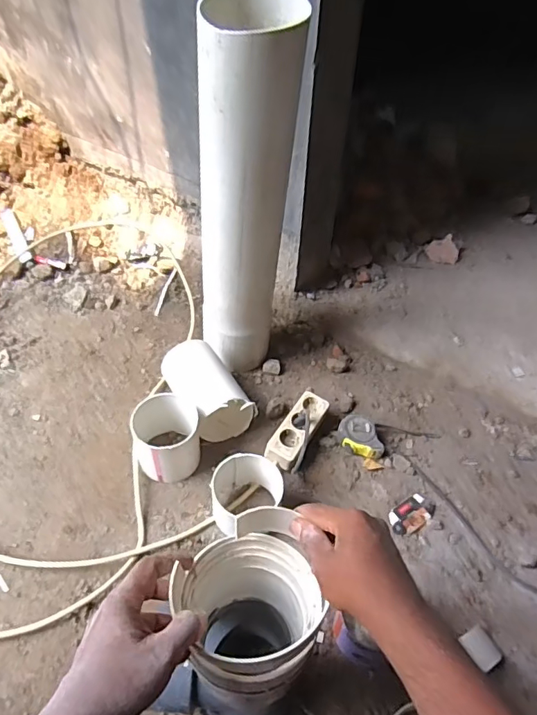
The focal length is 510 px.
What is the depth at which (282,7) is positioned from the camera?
0.693 metres

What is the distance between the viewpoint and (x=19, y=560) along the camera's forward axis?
0.792 metres

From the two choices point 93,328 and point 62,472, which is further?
point 93,328

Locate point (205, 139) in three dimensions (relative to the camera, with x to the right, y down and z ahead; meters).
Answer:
(-0.091, -0.311, 0.749)

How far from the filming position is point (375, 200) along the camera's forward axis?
1394 millimetres

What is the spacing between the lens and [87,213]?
1445mm

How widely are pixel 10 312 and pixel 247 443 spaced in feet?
2.277

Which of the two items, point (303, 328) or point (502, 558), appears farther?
point (303, 328)

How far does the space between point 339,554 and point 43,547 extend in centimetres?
61.7

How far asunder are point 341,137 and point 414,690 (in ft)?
3.211

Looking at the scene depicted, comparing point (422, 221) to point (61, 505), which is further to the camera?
point (422, 221)

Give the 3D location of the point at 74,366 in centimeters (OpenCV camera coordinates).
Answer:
(-42.6, 2.1, 110.7)

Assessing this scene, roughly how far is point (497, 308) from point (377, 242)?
0.344 m

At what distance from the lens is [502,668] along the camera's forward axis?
701 mm

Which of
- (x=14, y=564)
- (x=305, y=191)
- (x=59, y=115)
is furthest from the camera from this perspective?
(x=59, y=115)

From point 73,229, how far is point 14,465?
75.1 cm

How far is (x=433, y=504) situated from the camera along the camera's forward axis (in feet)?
2.914

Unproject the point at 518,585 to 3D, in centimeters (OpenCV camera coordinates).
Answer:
(39.6, 36.1, 78.8)

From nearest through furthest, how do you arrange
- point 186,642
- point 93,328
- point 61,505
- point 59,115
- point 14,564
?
point 186,642
point 14,564
point 61,505
point 93,328
point 59,115

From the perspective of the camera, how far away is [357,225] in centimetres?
135.0

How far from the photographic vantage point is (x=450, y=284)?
129.3cm

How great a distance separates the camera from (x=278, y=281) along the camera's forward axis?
1.204 meters

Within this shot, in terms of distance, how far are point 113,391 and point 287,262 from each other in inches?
18.92
